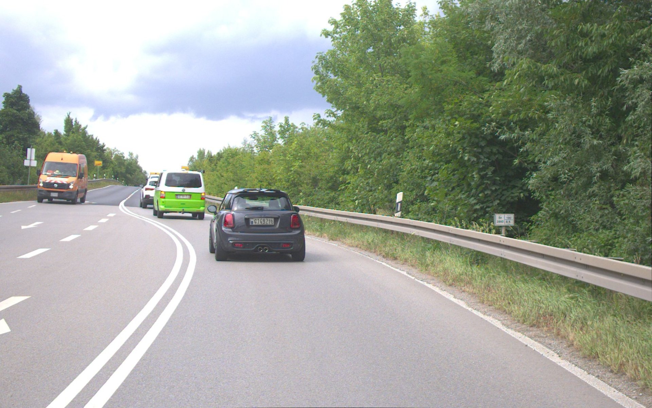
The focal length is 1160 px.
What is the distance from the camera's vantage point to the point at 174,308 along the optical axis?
13.7m

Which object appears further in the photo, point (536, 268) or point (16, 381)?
point (536, 268)

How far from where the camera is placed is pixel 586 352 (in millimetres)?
10243

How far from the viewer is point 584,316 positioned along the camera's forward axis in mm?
11518

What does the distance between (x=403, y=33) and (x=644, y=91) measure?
57.6 feet

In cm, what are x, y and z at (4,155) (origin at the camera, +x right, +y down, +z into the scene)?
(-1768, -245, 6449)

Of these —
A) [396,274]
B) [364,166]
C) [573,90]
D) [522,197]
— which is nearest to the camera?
[396,274]

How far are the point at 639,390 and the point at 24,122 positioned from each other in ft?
234

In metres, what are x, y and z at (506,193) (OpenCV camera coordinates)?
(4.26, -0.15, 27.12)

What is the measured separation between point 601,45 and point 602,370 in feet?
39.8

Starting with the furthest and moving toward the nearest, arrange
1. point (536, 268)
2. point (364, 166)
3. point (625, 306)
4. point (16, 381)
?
point (364, 166), point (536, 268), point (625, 306), point (16, 381)

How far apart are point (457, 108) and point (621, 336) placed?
1720 cm

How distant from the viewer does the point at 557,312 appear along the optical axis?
40.4 ft

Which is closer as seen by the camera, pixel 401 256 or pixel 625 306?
pixel 625 306

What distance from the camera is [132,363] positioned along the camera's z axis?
9.61 m

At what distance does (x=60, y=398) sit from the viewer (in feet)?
26.5

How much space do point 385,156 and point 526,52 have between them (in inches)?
505

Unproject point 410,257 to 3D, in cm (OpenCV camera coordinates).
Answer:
(168, 111, 2250)

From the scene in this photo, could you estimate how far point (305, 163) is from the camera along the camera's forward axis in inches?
1906

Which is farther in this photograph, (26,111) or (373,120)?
(26,111)

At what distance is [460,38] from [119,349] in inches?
791

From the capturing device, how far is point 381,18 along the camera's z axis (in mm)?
36649

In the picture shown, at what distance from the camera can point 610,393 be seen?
8.41 metres
